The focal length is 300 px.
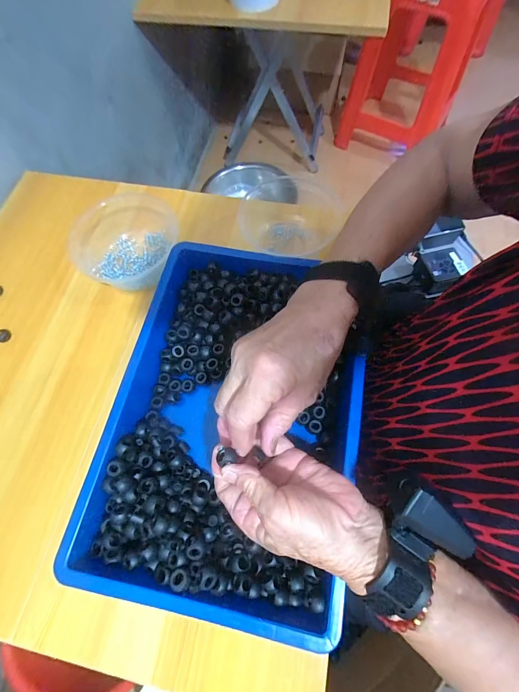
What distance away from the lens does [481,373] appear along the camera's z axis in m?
0.229

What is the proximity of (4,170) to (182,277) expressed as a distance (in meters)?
0.426

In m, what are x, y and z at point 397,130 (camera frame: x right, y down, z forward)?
(0.532, -0.827, 1.170)

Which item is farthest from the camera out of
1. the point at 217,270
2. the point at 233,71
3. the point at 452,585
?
the point at 233,71

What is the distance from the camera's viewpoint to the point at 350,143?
4.233 feet

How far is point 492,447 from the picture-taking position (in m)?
0.219

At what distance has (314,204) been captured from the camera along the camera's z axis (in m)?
1.208

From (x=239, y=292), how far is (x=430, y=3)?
1.114m

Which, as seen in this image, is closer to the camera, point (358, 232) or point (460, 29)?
point (358, 232)

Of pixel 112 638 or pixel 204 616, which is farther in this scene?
pixel 112 638

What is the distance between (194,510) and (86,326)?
286mm

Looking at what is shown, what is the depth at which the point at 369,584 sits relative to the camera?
0.203m

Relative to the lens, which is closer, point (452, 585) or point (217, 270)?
point (452, 585)

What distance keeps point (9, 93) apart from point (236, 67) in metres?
0.855

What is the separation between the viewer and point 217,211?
0.497 meters

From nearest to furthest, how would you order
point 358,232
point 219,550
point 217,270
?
point 219,550 < point 358,232 < point 217,270

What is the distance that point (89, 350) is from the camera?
412mm

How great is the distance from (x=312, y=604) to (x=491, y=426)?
206 millimetres

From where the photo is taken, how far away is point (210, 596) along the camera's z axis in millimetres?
246

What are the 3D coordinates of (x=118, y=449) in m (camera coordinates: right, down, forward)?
(-0.139, 0.104, 0.295)

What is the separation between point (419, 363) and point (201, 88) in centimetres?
138.4

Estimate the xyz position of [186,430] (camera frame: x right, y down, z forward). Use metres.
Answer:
(-0.087, 0.102, 0.356)

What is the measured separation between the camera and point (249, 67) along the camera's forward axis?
1.077 metres
